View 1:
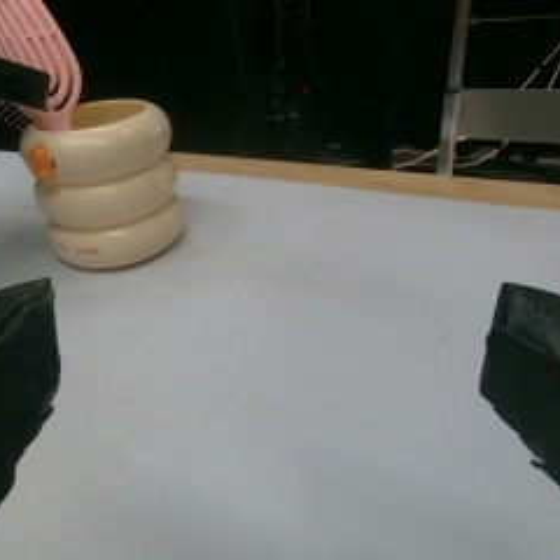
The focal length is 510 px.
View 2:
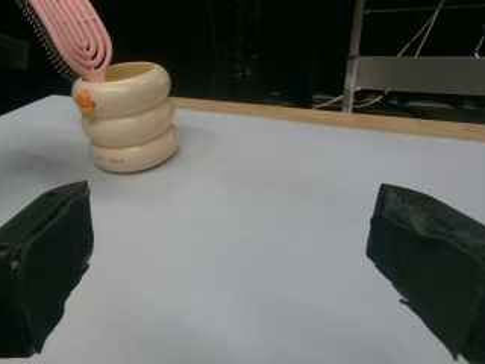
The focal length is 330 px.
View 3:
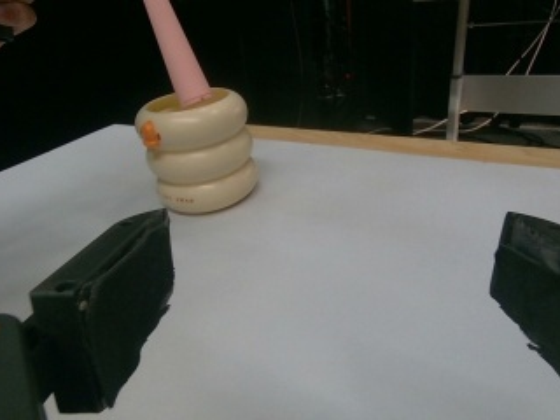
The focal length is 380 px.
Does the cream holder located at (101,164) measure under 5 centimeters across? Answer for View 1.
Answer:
No.
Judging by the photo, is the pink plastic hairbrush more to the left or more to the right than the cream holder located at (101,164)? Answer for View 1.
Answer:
Left.
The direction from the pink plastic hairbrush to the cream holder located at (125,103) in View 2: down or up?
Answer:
Down.
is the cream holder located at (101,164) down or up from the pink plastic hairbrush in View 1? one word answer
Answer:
Down.
